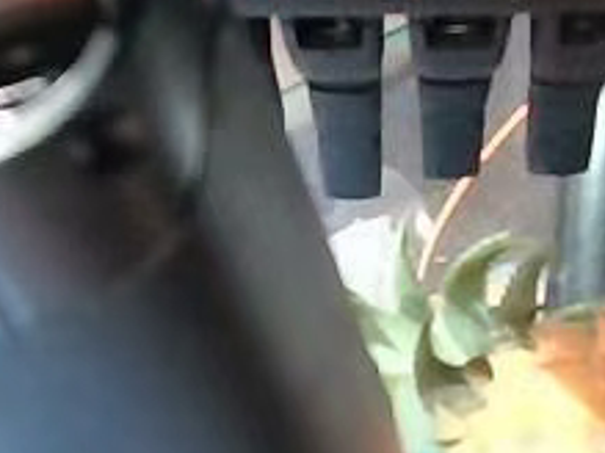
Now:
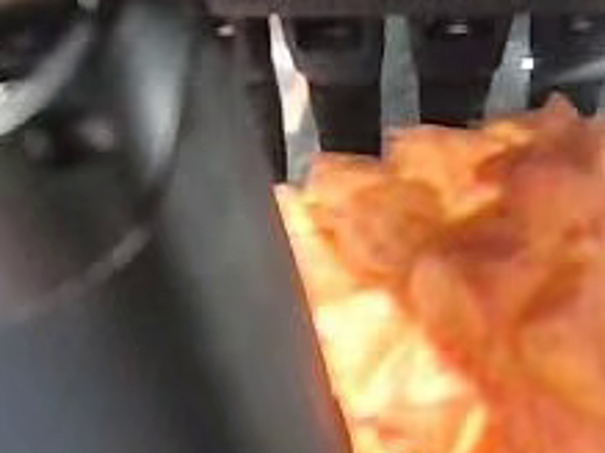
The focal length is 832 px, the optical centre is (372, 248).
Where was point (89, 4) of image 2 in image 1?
on the gripper
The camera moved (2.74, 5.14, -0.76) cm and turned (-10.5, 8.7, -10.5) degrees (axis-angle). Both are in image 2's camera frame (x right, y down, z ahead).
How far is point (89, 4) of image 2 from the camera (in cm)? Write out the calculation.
In image 1: it moves with the camera, so can't triangulate
Estimated depth: about 5.2 cm
